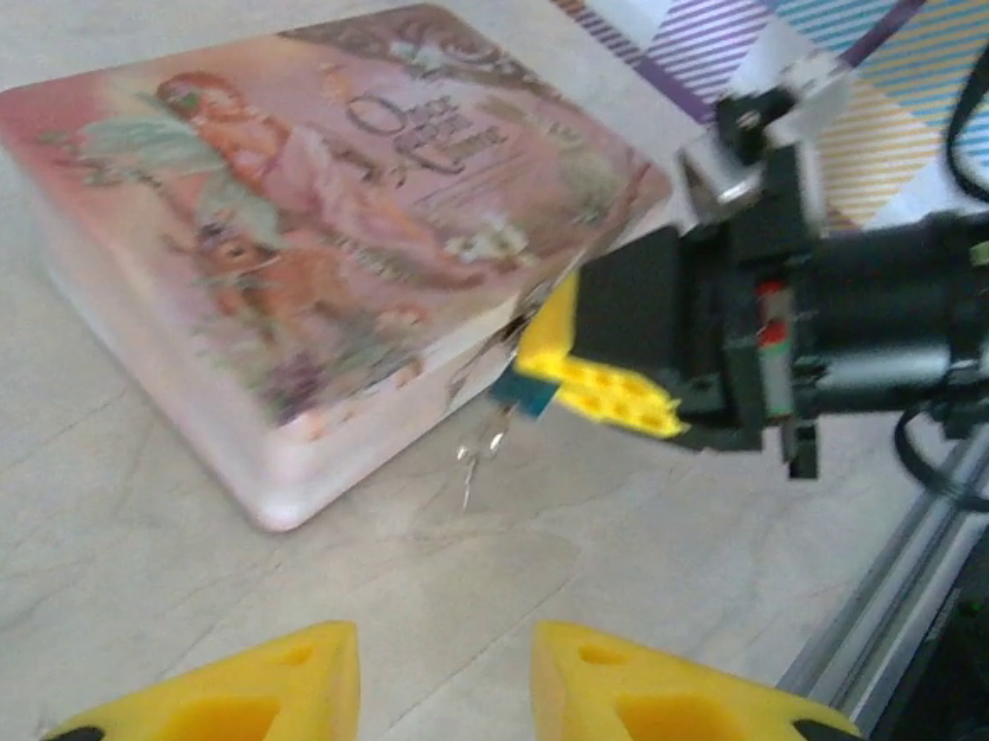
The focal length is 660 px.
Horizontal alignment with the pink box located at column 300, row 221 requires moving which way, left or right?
Left
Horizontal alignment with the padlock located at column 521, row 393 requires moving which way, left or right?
Right
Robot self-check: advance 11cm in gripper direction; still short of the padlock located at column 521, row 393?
Yes
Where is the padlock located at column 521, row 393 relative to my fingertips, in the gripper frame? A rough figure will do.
Right 3cm, down 3cm, forward 16cm
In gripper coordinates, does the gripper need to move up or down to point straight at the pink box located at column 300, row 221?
Up
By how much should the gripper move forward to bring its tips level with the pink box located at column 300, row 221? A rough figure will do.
18cm
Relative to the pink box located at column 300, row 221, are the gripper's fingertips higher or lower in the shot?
Lower
